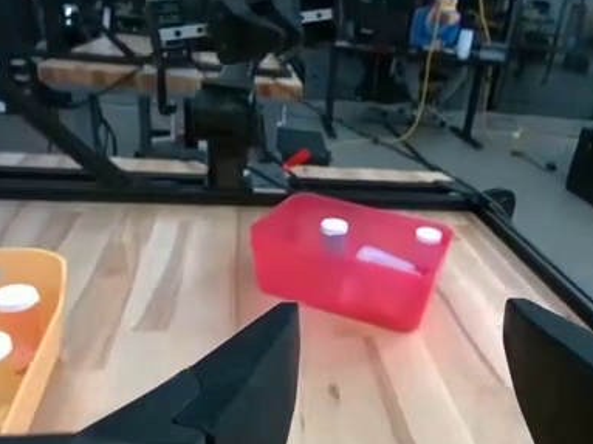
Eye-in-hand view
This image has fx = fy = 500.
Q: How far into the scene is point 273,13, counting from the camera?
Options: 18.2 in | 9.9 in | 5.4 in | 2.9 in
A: 18.2 in
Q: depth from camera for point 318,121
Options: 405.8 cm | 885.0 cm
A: 405.8 cm
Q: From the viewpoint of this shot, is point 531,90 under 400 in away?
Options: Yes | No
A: Yes
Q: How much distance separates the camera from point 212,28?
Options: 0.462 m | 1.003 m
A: 0.462 m
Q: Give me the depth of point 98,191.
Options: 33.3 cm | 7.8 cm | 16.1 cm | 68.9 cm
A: 68.9 cm
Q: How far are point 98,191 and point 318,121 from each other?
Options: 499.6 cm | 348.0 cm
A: 348.0 cm
